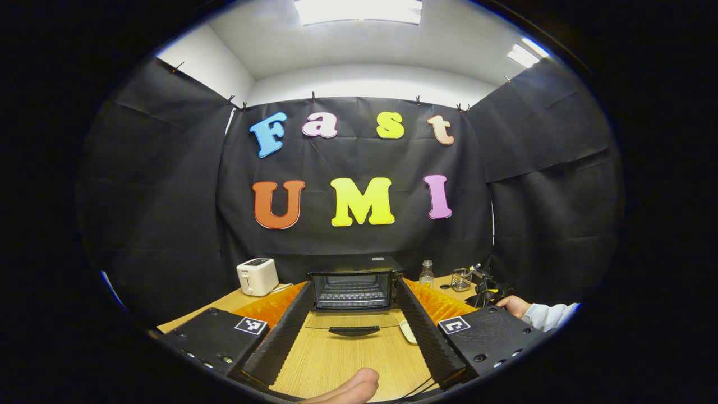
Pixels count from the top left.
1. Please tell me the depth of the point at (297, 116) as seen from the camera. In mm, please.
944 mm
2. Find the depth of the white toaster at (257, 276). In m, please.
0.568 m
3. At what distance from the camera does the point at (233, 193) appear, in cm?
81.2 cm
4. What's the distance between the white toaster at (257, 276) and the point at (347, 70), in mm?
1944 mm
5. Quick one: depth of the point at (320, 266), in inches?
23.5 in
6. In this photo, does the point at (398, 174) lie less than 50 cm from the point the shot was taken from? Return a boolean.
false
